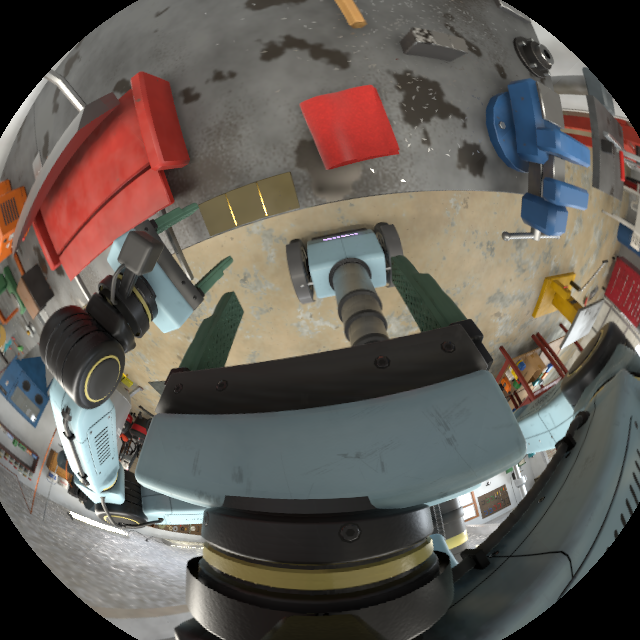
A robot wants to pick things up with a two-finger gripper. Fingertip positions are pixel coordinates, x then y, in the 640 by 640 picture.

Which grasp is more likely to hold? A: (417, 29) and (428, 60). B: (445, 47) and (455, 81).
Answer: A

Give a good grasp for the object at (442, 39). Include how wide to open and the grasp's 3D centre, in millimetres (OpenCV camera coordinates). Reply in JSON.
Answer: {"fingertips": [[411, 25], [440, 65]], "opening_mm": 87, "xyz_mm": [159, -411, 108]}

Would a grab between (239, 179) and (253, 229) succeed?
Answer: Yes

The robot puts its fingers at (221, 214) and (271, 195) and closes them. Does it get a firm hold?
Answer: No

